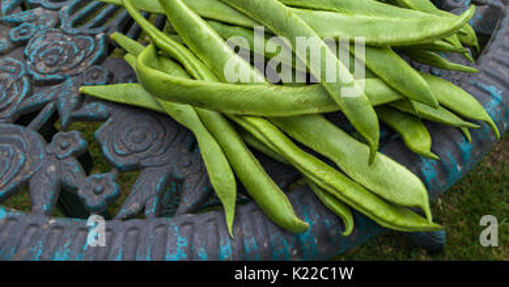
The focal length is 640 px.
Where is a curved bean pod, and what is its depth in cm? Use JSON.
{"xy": [253, 95], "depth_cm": 47.9}
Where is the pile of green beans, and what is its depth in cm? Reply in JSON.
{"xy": [284, 104], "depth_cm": 47.7}
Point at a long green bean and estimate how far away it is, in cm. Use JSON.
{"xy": [288, 32], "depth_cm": 49.7}
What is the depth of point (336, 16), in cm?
51.2
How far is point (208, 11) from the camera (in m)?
0.545
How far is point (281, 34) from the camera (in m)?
0.503
